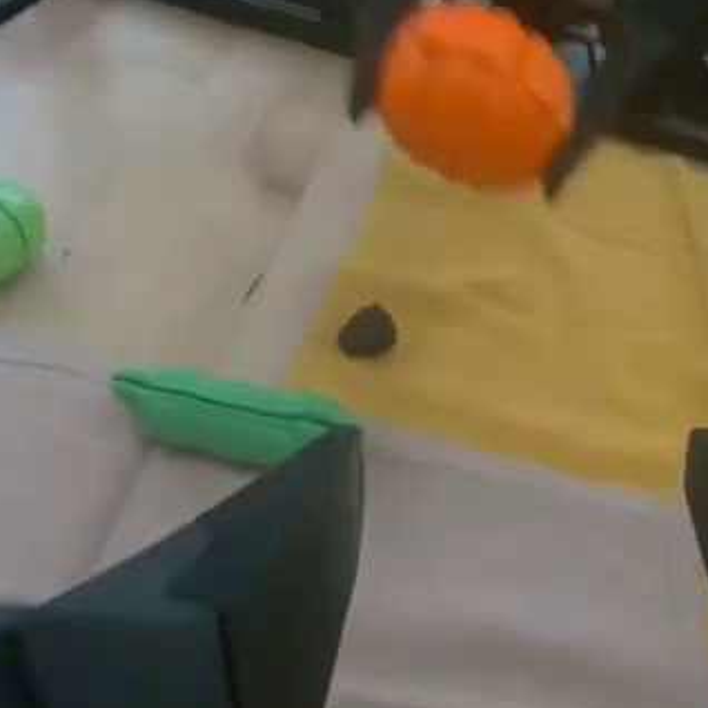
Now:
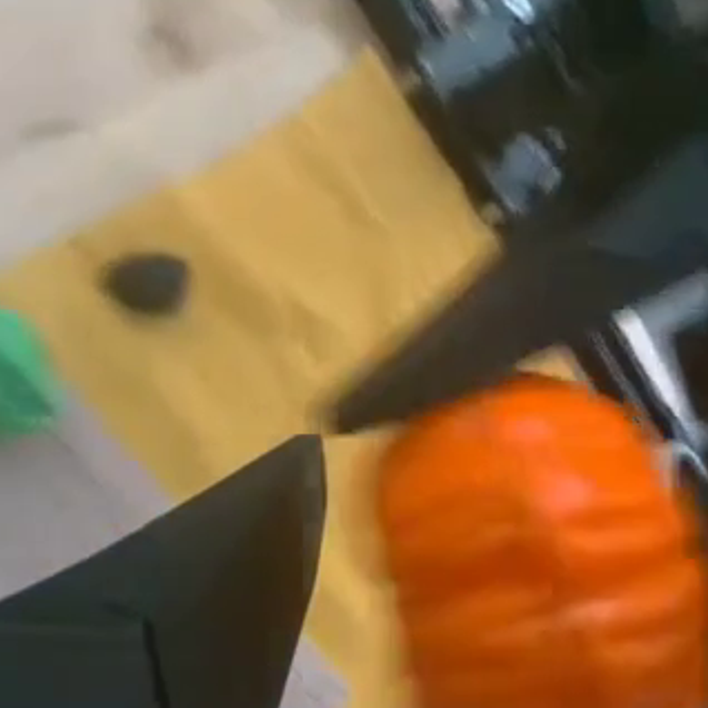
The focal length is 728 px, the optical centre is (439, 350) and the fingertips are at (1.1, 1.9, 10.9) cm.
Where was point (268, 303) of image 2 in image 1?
[456, 296]
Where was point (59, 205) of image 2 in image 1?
[287, 325]
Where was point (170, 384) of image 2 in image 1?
[426, 385]
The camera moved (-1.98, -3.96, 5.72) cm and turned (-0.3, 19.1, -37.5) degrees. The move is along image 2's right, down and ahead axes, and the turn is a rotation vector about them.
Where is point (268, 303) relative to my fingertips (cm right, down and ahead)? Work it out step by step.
In image 1: (456, 296)
Lens distortion: small
With the camera's turn undone = (456, 296) rotated by (0.3, -19.1, 37.5) degrees = (257, 233)
Shift in y = 233 - 303 = -70 px
Pixels from centre = 233 - 350 = -117 px
Depth = (focal length × move down - pixels from centre × move ahead) / shift = (728 × (-3.96) - (-117) × 5.72) / (-70) = (-2882.88 - (-669.24)) / (-70) = -2213.64 / (-70) = 31.6 cm
Right of the camera = (x - centre x) × depth / focal length = (268 - 439) × 31.6 / 728 = -7.4 cm
Down from the camera = (y - centre y) × depth / focal length = (303 - 350) × 31.6 / 728 = -2.0 cm
From the fingertips = (right, down, depth) - fingertips = (-7.4, -2.0, 31.6) - (1.1, 1.9, 10.9) = (-8.5, -3.9, 20.7) cm
Between the fingers? no
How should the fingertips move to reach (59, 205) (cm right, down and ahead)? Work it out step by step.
In image 1: (287, 325)
Lens distortion: small
With the camera's turn undone = (287, 325) rotated by (0.3, -19.1, 37.5) degrees = (80, 136)
Shift in y = 136 - 205 = -69 px
Pixels from centre = 136 - 350 = -214 px
Depth = (focal length × move down - pixels from centre × move ahead) / shift = (728 × (-3.96) - (-214) × 5.72) / (-69) = (-2882.88 - (-1224.08)) / (-69) = -1658.8 / (-69) = 24.0 cm
Right of the camera = (x - centre x) × depth / focal length = (59 - 439) × 24.0 / 728 = -12.5 cm
Down from the camera = (y - centre y) × depth / focal length = (205 - 350) × 24.0 / 728 = -4.8 cm
From the fingertips = (right, down, depth) - fingertips = (-12.5, -4.8, 24.0) - (1.1, 1.9, 10.9) = (-13.6, -6.7, 13.1) cm
Between the fingers? no
